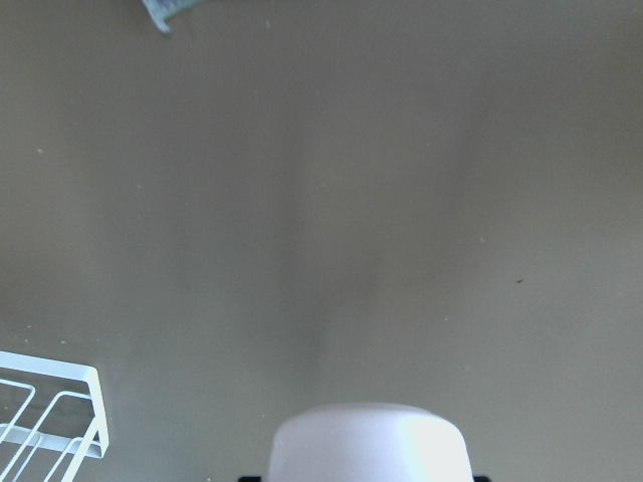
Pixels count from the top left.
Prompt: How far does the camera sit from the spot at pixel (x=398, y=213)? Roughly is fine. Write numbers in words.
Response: twenty-eight centimetres

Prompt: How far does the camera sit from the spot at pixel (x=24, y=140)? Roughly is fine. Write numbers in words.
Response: twenty-seven centimetres

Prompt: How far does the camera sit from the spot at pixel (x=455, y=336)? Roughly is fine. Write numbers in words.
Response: thirty-four centimetres

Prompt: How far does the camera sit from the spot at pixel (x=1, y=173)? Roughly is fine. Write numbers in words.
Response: twenty-eight centimetres

